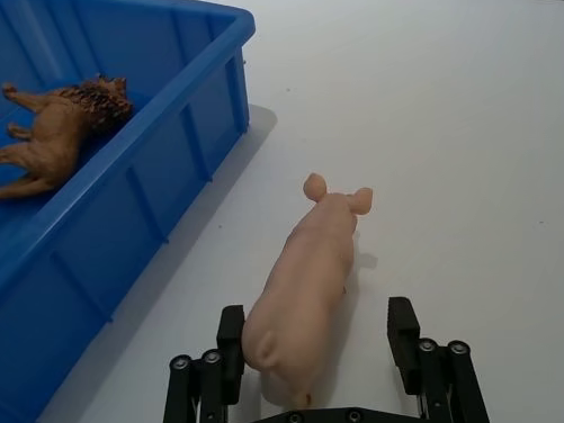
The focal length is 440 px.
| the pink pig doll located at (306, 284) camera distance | 16 cm |
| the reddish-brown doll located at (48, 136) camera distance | 25 cm |
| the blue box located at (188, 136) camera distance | 22 cm |
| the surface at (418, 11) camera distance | 39 cm |
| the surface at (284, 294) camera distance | 16 cm |
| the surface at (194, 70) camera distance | 21 cm |
